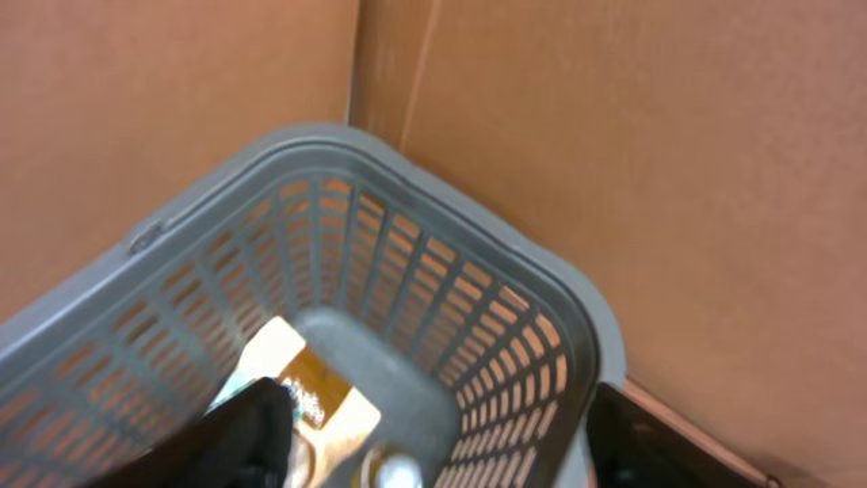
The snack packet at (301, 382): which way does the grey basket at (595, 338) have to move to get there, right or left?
left

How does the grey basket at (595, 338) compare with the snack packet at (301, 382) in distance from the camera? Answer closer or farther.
closer

